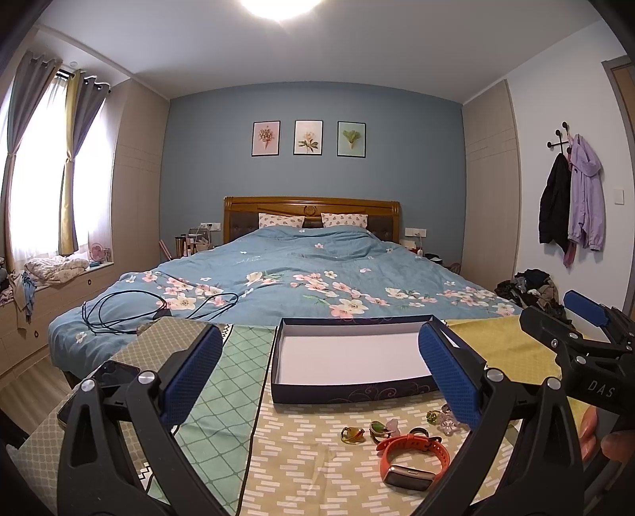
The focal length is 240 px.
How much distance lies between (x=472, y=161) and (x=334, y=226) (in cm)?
176.8

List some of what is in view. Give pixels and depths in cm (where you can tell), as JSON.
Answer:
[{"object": "blue floral cover", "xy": [302, 278]}, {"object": "phone", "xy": [114, 372]}, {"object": "dark blue box", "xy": [349, 359], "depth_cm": 35.4}, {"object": "orange watch", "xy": [413, 462]}]

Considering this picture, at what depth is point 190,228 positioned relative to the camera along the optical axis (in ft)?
8.172

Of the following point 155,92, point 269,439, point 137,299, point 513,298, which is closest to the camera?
point 269,439

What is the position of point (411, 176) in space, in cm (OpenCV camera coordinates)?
(97.6, -85.5, 239.6)

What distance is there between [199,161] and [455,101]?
312.1cm

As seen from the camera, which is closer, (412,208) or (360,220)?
(360,220)

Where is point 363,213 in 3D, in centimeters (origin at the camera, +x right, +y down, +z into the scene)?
(42.4, -41.8, 235.7)

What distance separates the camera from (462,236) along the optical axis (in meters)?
2.501

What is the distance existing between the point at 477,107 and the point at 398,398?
295.0 cm

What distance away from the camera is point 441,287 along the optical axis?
1044 mm

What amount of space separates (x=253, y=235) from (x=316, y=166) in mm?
975

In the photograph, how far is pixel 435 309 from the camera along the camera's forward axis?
2.488 ft

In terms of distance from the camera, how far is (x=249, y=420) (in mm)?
215

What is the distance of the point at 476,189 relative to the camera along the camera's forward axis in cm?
219.9

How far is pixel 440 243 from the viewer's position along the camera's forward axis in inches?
99.09

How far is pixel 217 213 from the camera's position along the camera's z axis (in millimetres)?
2463

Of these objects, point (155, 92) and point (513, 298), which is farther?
point (155, 92)
